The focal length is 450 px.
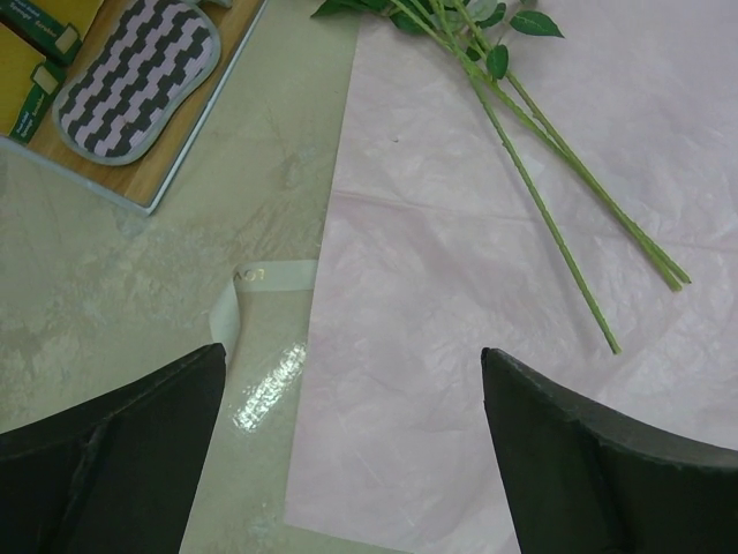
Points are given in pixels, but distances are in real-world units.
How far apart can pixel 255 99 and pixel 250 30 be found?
6.4 centimetres

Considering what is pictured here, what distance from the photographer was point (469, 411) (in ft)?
1.157

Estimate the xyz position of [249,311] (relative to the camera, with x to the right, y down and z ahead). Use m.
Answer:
(-0.104, 0.025, 0.367)

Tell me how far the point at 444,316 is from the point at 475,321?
0.083 ft

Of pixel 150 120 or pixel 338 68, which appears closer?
pixel 150 120

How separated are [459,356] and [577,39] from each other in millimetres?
290

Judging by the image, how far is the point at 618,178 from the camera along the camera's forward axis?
369 mm

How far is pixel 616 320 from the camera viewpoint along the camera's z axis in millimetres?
357

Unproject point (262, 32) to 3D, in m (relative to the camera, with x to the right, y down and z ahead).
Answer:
(-0.101, -0.219, 0.394)

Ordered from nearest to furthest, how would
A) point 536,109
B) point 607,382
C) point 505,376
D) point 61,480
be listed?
point 61,480 → point 505,376 → point 607,382 → point 536,109

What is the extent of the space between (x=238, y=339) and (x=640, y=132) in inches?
14.81

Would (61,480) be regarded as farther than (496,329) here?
No

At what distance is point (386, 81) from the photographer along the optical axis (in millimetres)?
385

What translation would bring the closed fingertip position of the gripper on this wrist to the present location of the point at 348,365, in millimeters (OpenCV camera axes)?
(-14, 43, 211)

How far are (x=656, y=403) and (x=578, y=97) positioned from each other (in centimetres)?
25.8

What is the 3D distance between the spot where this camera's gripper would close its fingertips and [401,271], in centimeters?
22.2

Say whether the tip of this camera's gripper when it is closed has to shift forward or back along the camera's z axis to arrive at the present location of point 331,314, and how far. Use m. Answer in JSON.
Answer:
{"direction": "forward", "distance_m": 0.216}

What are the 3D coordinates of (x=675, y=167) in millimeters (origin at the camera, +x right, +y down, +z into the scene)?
(248, -93, 369)

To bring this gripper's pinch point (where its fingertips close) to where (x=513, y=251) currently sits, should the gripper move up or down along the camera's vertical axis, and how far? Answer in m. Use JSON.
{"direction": "up", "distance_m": 0.049}

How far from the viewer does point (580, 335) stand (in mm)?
356

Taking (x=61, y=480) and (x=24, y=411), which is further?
(x=24, y=411)

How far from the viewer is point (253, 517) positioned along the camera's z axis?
0.349 meters

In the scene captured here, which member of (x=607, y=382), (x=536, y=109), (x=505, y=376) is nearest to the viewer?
(x=505, y=376)

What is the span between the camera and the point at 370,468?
350 mm

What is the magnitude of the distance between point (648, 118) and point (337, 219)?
0.904 feet

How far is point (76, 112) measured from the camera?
0.358 meters

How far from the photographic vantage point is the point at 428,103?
1.252ft
